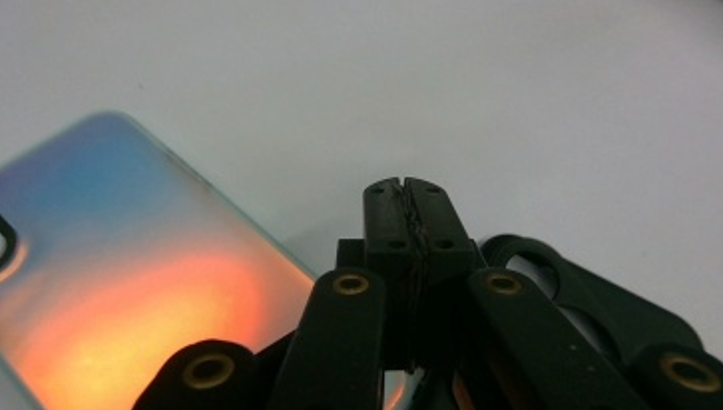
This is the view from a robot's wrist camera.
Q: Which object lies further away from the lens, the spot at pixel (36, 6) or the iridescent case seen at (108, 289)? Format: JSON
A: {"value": "spot at pixel (36, 6)"}
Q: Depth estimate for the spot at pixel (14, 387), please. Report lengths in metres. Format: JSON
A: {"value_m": 0.117}
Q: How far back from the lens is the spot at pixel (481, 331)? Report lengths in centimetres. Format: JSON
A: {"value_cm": 6.6}
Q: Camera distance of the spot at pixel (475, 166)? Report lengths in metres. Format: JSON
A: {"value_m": 0.177}
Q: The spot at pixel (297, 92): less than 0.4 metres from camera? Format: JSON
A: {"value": true}
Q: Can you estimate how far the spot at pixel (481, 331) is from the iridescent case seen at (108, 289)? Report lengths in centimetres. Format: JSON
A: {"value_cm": 11.8}
